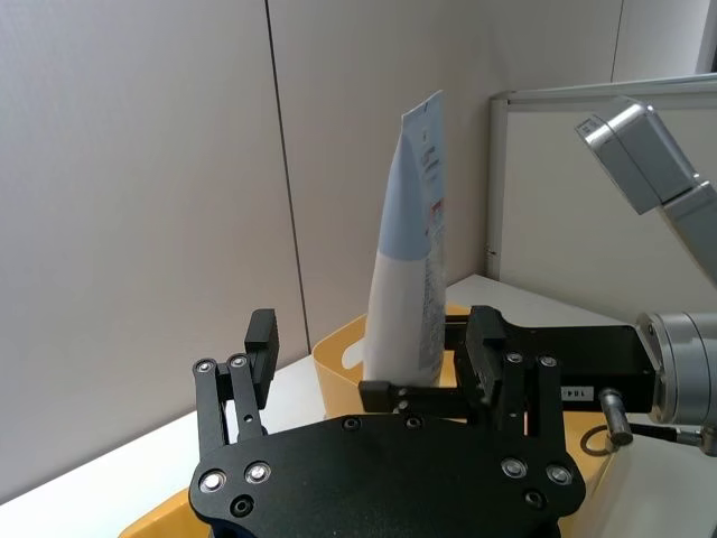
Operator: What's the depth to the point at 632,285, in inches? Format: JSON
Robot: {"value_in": 29.0}
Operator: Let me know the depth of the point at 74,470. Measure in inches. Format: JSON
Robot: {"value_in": 19.7}
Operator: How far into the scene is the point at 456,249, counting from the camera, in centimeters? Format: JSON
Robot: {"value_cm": 91.3}
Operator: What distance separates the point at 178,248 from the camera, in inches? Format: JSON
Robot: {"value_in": 20.5}
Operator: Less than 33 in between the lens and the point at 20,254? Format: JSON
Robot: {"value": true}
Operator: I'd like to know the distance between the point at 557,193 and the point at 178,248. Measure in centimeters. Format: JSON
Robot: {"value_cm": 63.5}
